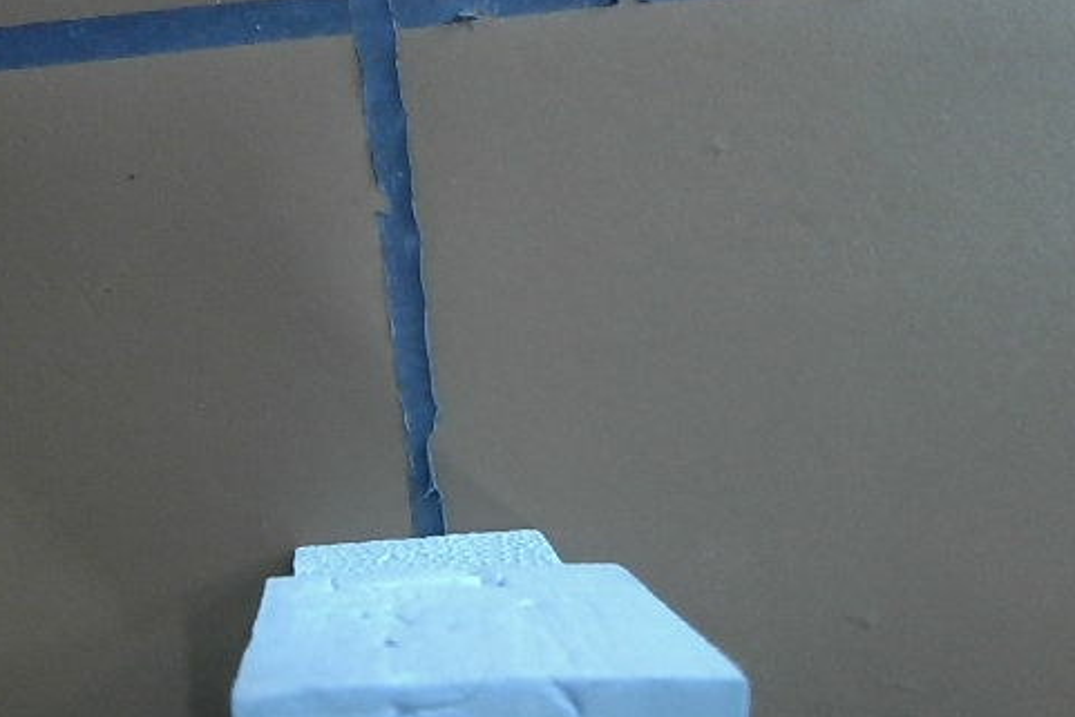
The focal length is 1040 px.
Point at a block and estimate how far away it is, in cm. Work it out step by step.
Position in the image: (459, 702)
Endpoints: (233, 691), (747, 691)
Size in pixels = 747 - 233 = 514 px
True size ~ 6.9 cm
Distance from the camera = focal length * true size / size in pixels = 1040 * 6.9 / 514 = 14.0 cm
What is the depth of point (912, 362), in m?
0.261
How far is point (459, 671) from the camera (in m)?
0.142
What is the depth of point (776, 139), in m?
0.254
